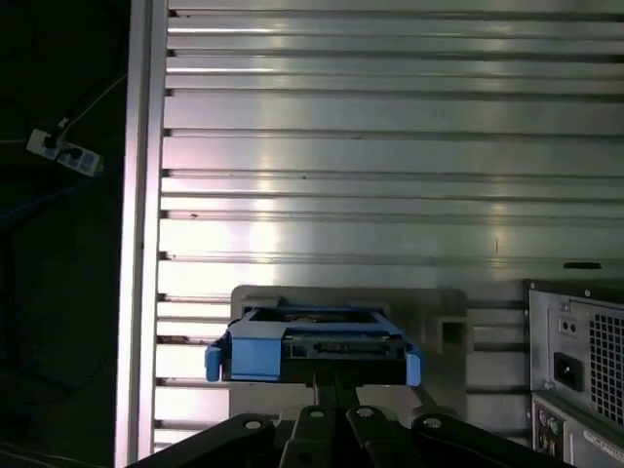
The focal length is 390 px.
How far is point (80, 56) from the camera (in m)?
1.24
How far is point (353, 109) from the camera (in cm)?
37.4
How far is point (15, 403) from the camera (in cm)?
119.2
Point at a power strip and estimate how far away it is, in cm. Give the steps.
Pixel: (88, 163)
Edges: (30, 138), (102, 169)
Span in pixels = √((102 - 30)² + (169 - 138)²) = 78 px
True span ≈ 24.2 cm
Distance from the camera = focal length · true span / span in pixels = 390 · 24.2 / 78 = 121.0 cm
